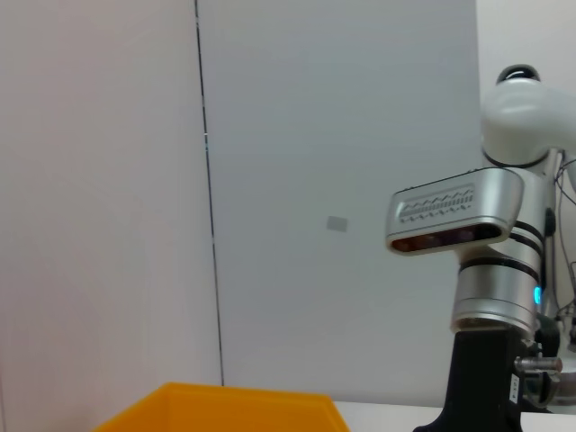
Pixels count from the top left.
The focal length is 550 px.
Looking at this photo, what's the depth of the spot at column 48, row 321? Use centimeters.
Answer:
53.8 centimeters
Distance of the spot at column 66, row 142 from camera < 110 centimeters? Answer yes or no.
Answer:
yes
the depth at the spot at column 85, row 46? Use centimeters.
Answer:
60.6 centimeters
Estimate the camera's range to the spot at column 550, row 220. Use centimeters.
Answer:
225.0 centimeters
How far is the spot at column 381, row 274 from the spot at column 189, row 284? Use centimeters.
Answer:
27.8 centimeters
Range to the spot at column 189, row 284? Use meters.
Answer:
0.795 meters
